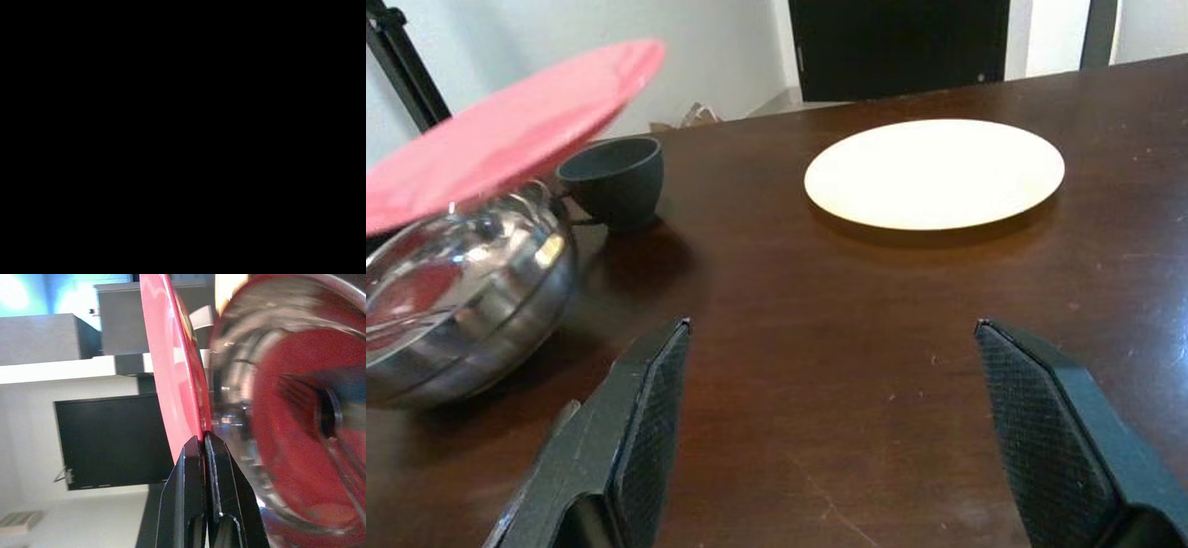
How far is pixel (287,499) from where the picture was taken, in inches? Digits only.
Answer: 6.9
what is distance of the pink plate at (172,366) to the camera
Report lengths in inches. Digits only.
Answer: 8.1
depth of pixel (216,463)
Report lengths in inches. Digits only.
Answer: 3.1
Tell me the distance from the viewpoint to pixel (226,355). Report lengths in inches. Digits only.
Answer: 8.0
